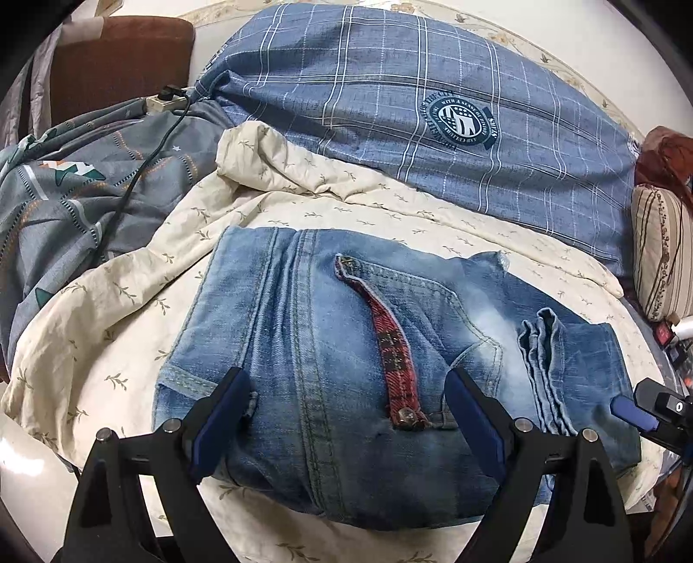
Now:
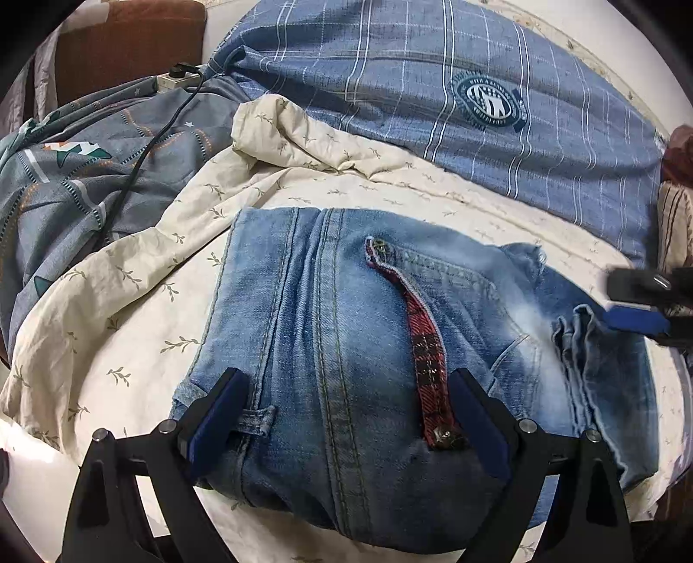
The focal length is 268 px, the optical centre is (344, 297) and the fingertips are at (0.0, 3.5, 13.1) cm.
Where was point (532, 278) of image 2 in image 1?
[495, 286]
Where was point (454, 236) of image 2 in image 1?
[417, 251]
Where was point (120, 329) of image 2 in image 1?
[116, 340]
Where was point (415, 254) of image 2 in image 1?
[380, 268]
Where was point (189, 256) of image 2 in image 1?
[178, 275]
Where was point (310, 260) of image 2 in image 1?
[288, 269]
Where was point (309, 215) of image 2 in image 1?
[287, 233]
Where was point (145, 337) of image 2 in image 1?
[140, 346]
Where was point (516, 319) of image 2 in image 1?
[476, 324]
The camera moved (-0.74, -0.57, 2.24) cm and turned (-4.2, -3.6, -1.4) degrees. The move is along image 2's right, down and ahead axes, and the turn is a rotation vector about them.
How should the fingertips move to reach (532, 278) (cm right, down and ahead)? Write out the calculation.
Same point in image 1: (495, 286)
Lens distortion: too large to triangulate
Depth ≈ 19.6 cm
Right of the camera ≈ 16.8 cm
Down from the camera ≈ -1.7 cm
Offset = (right, down, depth) - fingertips = (16.8, -1.7, 19.6) - (0.0, 3.5, 13.1) = (16.8, -5.2, 6.5) cm
Would the fingertips close on that exact spot? no
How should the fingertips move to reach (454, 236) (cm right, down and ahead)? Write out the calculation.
Same point in image 1: (417, 251)
Lens distortion: too large to triangulate
Depth ≈ 17.8 cm
Right of the camera ≈ 7.9 cm
Down from the camera ≈ -4.4 cm
Offset = (right, down, depth) - fingertips = (7.9, -4.4, 17.8) - (0.0, 3.5, 13.1) = (7.9, -7.9, 4.7) cm
Would the fingertips close on that exact spot? no
